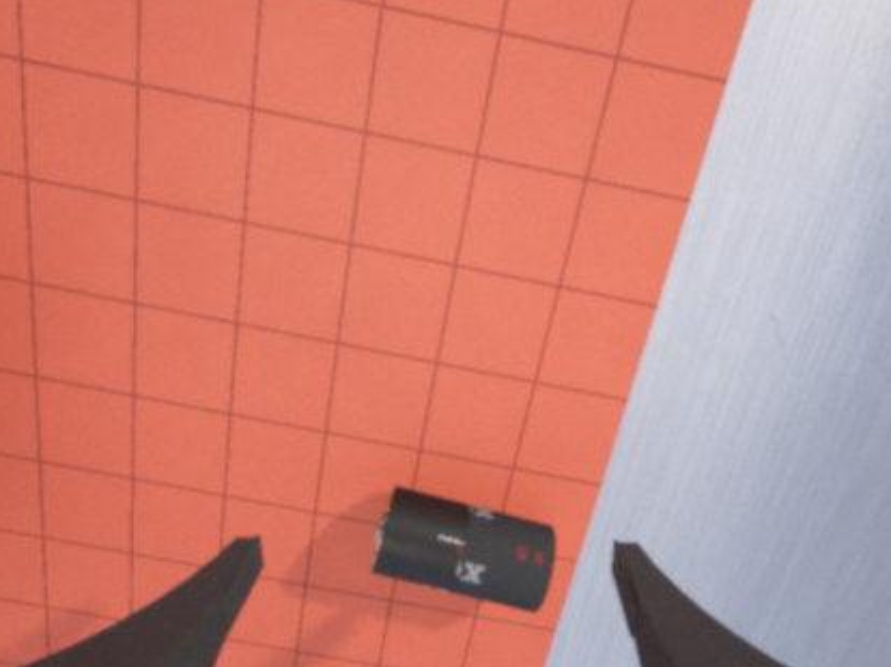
closer to gripper tips (the point at (1,278), the battery at (465,549)): The battery at (465,549)
left/right shift for the point at (35,409): 13 cm left
gripper approach offset of the point at (35,409): 6 cm
